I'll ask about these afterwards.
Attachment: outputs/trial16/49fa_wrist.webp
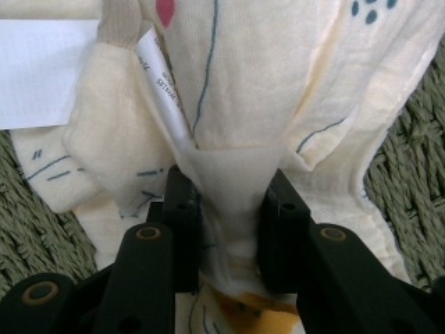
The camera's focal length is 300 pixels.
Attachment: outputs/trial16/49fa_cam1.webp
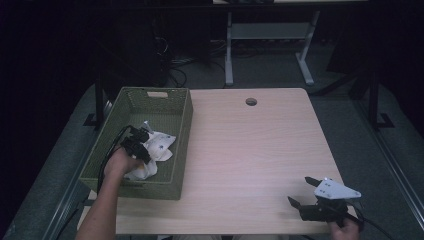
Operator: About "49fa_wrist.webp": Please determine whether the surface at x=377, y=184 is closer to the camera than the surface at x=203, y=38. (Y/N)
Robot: N
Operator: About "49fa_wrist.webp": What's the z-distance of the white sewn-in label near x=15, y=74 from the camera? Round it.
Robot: approximately 0.08 metres
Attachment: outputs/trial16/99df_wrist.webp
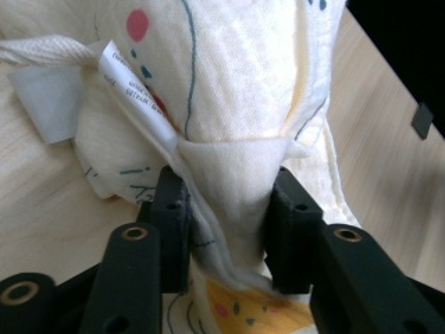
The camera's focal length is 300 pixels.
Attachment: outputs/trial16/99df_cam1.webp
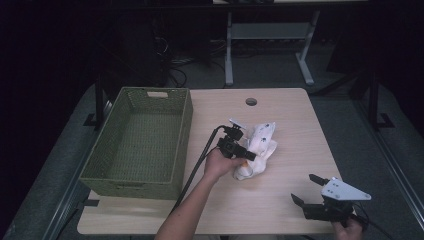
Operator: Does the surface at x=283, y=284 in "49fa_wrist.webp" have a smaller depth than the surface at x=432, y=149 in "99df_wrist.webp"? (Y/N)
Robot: Y
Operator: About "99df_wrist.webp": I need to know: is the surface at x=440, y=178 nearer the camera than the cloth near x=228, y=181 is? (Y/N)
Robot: N
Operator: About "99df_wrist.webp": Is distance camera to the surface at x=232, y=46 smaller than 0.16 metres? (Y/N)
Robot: Y
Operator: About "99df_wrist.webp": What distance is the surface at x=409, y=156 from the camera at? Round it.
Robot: approximately 0.30 metres
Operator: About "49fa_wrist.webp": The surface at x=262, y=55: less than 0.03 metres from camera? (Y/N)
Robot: N
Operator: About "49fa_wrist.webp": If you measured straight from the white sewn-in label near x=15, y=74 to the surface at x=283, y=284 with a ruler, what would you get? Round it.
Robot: approximately 0.10 metres
